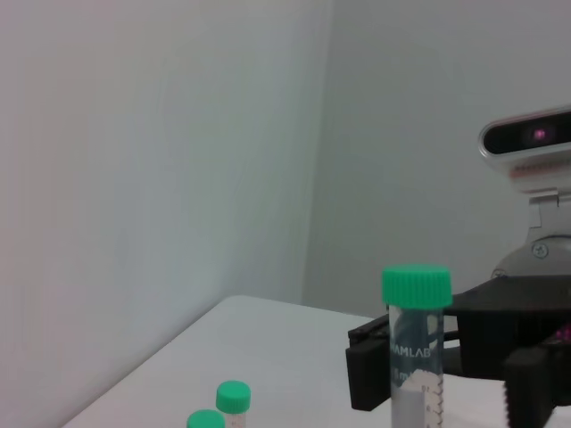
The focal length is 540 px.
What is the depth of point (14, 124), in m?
0.409
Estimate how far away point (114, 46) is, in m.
0.497
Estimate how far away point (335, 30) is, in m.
1.034
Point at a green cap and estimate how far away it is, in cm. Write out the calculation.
Pixel: (233, 394)
Opposite edges: (217, 397), (250, 397)
Size in the image = 250 - 217 = 33 px
Physical size: about 2.1 cm
Distance from the camera = focal length * physical size / size in the image = 540 * 2.1 / 33 = 34.4 cm
